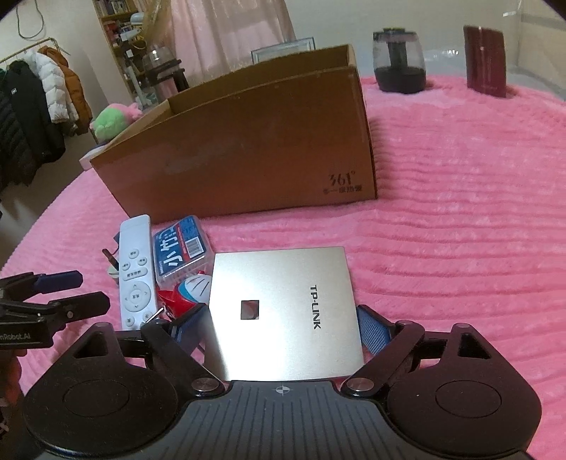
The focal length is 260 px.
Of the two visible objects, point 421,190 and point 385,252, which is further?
point 421,190

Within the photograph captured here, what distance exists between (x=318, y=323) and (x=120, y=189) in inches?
12.18

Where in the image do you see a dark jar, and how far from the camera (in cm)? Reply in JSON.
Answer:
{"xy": [400, 62], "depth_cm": 43.5}

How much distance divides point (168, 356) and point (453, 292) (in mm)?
177

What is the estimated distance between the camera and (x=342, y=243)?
216 mm

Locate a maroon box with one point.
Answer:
[486, 60]

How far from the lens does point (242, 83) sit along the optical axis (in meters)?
0.364

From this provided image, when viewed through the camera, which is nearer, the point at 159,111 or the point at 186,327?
the point at 186,327

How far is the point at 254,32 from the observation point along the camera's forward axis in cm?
157.8

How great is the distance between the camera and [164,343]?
76 millimetres

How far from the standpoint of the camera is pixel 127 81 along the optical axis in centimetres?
156.8

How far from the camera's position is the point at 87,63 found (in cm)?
119.1

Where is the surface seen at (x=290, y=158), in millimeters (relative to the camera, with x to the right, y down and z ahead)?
(8, -75, 223)

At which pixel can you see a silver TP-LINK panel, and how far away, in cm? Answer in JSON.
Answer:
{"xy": [283, 308], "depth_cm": 13.5}

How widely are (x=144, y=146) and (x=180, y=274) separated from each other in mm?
143

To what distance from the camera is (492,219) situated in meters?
0.186

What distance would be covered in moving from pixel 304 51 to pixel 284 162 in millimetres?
221

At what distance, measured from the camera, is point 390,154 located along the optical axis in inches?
11.53

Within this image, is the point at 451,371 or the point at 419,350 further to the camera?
the point at 419,350

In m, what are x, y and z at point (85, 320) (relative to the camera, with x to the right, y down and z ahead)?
(-0.224, 0.087, 0.232)
